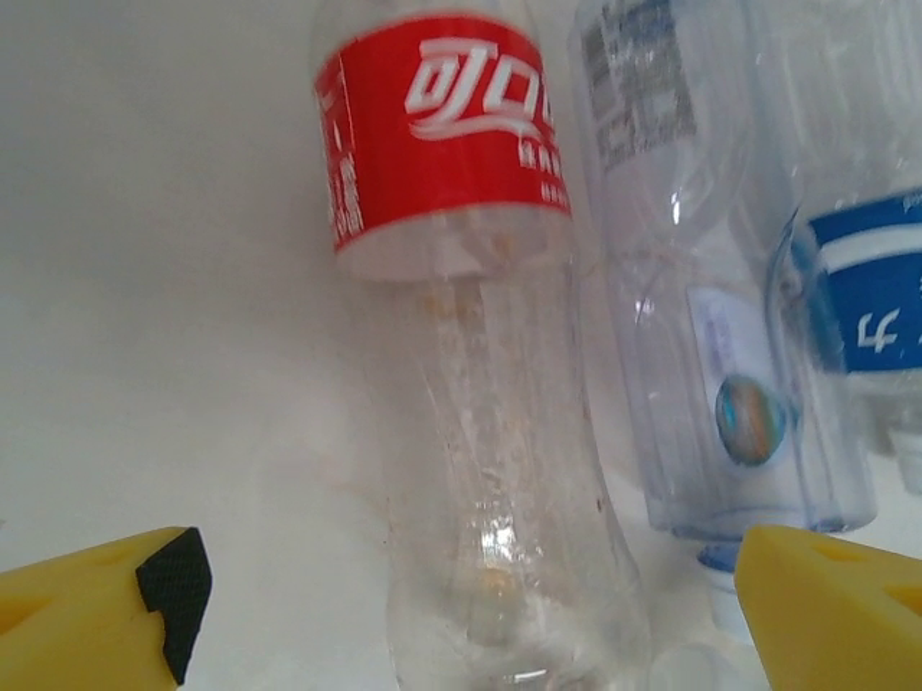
If someone wants the gripper to back off from the blue-label bottle at (865, 288), which way, left or right, should they move it in the camera's view?
=> Left
Would the left-right distance between the blue-label bottle at (865, 288) and the red-label bottle at (448, 137) start shrinking if the blue-label bottle at (865, 288) rolled toward the left of the picture?
=> Yes
